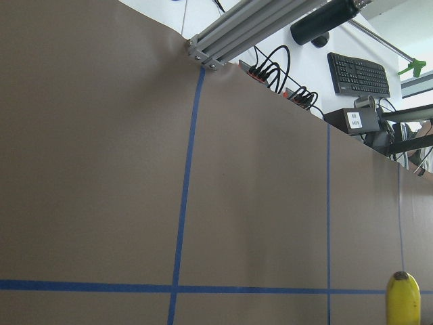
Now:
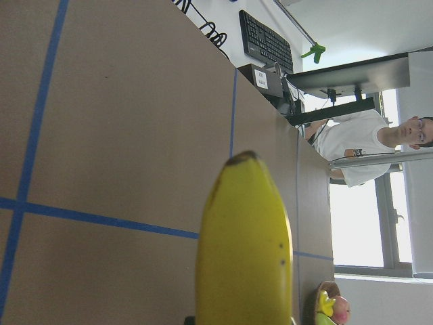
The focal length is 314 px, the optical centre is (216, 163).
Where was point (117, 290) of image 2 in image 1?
out of view
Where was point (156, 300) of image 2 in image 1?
out of view
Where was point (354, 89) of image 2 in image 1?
out of view
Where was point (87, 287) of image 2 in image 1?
out of view
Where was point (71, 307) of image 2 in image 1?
out of view
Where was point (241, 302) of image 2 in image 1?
out of view
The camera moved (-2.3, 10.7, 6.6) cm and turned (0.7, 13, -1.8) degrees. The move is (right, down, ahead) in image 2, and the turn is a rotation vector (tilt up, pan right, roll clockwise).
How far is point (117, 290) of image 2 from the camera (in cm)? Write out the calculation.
Same point in image 1: out of view, so can't triangulate
Depth by eye ~ 36.3 cm
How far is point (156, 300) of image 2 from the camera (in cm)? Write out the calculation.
Same point in image 1: out of view, so can't triangulate
Depth by eye ~ 40.5 cm
